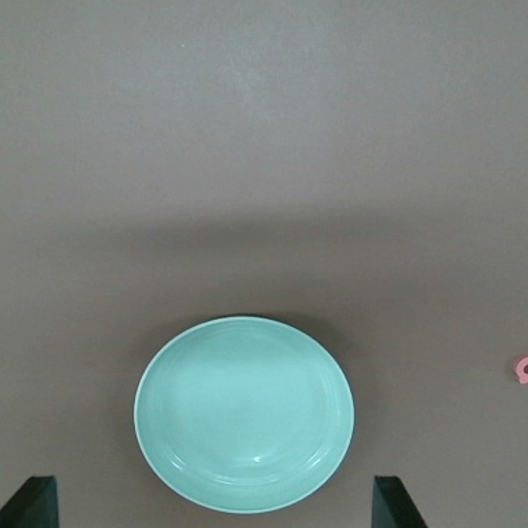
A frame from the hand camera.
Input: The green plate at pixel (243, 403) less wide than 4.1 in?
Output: Nope
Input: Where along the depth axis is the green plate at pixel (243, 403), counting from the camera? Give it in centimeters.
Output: 50.2
